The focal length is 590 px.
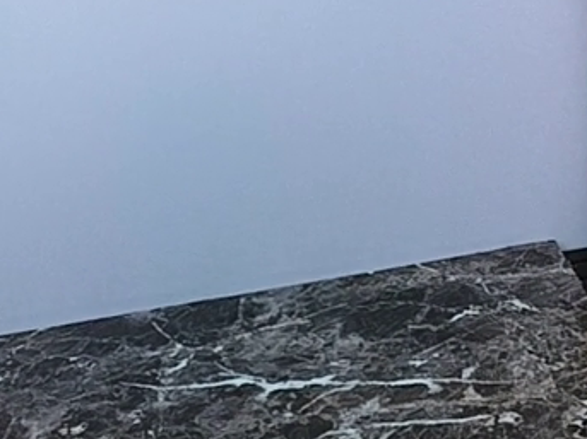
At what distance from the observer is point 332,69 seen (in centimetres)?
48.6

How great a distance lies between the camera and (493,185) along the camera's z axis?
526mm

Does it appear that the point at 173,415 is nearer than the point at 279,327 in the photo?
Yes

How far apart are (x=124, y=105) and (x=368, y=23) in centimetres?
22.5

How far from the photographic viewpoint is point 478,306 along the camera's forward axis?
0.480 metres

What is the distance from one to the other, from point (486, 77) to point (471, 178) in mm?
96

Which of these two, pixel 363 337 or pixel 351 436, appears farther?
pixel 363 337

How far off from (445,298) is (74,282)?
0.380 m

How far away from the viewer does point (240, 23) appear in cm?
47.2

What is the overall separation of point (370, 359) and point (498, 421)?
12.2 centimetres

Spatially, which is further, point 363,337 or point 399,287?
point 399,287

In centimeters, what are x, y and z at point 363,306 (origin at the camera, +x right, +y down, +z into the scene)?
(6.3, 7.8, 51.8)

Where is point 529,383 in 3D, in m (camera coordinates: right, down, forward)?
(0.172, 0.116, 0.389)

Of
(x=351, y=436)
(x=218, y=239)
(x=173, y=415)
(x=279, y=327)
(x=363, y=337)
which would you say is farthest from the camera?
(x=218, y=239)

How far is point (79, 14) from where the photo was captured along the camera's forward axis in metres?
0.470

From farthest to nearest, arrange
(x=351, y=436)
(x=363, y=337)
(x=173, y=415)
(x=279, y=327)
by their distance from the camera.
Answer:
1. (x=279, y=327)
2. (x=363, y=337)
3. (x=173, y=415)
4. (x=351, y=436)

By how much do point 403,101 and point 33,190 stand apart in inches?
14.35

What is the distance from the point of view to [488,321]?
1.511 feet

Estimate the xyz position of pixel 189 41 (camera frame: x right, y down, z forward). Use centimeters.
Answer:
(-8.8, -15.2, 48.0)

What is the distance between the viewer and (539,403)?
36.9 cm

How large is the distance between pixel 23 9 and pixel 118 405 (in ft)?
1.192

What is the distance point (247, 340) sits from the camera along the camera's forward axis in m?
0.515

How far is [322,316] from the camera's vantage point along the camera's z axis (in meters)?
0.519
